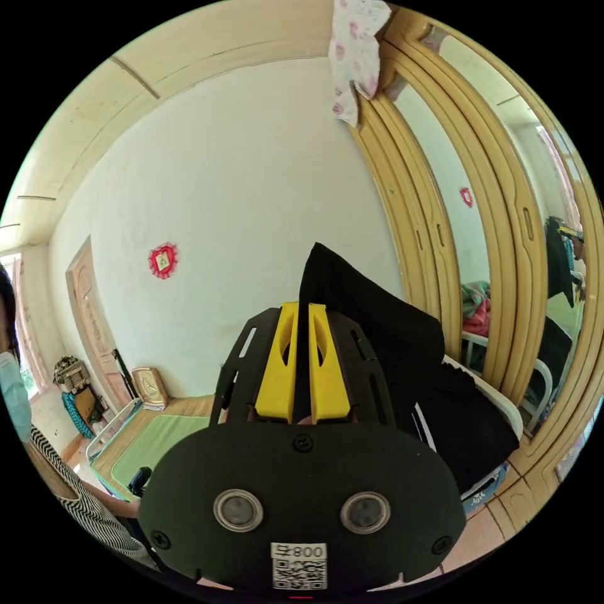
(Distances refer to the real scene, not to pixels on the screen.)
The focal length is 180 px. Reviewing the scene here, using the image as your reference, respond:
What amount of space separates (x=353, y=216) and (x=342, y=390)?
99.9cm

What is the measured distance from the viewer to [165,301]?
3.111 ft

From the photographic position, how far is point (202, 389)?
1112 millimetres

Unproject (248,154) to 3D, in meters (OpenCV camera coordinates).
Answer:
(-0.325, -0.885, 0.761)

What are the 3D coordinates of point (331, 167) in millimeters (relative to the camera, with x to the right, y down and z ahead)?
(154, -785, 801)

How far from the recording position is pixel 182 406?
40.66 inches

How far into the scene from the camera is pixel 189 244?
0.872 metres

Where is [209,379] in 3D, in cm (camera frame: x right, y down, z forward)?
(-67.7, 50.4, 109.1)

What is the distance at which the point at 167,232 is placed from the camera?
0.842m

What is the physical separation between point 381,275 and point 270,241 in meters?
0.652

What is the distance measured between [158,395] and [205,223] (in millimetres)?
1362

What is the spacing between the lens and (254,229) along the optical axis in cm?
87.5

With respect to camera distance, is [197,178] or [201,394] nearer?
[197,178]

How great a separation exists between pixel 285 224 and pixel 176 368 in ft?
4.098

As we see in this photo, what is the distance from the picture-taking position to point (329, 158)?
0.786 m

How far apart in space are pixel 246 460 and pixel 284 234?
3.142 ft

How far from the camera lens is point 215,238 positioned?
87.4cm

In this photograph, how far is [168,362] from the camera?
105.2cm

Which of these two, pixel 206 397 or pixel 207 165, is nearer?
pixel 207 165

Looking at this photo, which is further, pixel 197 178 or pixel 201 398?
pixel 201 398

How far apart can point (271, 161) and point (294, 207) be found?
1.053ft
